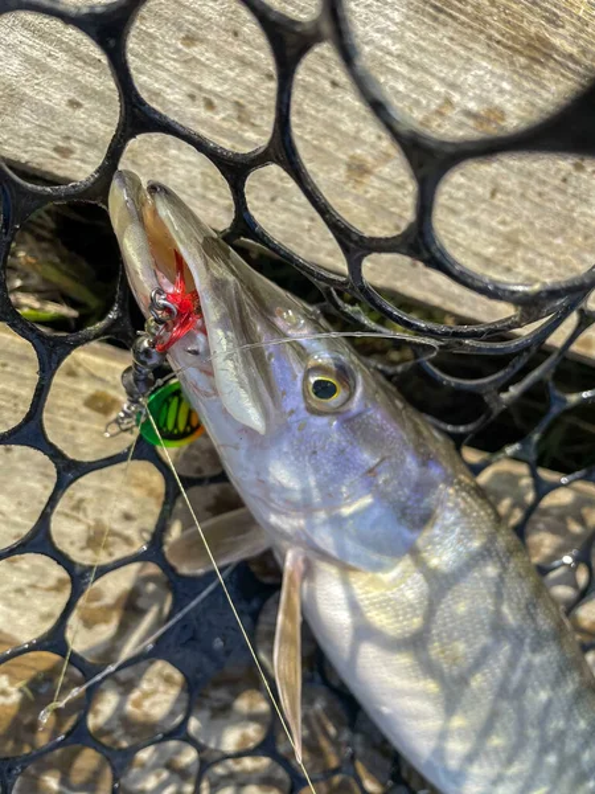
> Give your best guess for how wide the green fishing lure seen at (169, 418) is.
2.0 centimetres
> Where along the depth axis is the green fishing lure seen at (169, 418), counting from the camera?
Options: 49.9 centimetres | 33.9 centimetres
33.9 centimetres
